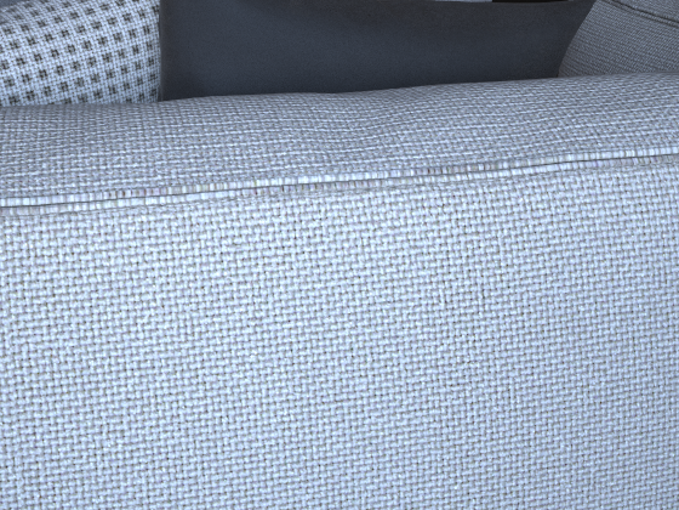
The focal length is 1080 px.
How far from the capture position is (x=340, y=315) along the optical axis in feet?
2.47

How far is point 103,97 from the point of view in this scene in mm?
1031

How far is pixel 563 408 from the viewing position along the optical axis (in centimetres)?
79

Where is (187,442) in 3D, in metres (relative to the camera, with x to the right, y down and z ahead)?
(-0.10, 0.13, 0.74)

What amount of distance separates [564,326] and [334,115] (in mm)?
235

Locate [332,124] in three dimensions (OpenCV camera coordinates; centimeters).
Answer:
(-1, -10, 81)

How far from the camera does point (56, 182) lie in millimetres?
729

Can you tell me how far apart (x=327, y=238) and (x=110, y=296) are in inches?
6.0

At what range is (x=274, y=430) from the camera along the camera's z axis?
754 mm

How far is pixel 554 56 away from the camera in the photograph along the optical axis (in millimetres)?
1094

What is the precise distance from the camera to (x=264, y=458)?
2.48ft

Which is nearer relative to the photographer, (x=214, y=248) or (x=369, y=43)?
(x=214, y=248)

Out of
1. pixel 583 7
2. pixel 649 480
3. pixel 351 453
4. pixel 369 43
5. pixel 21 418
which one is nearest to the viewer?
pixel 21 418

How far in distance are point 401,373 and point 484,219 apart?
0.12 m

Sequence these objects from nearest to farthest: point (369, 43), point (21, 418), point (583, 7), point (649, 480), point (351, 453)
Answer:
point (21, 418), point (351, 453), point (649, 480), point (369, 43), point (583, 7)

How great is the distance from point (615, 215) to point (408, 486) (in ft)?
0.81

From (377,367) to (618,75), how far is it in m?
0.35

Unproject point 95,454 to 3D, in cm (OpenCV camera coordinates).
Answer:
(-16, 13, 73)

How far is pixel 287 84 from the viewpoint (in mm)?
999

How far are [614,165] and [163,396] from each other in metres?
0.36

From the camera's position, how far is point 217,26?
3.19 feet

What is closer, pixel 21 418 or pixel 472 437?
pixel 21 418
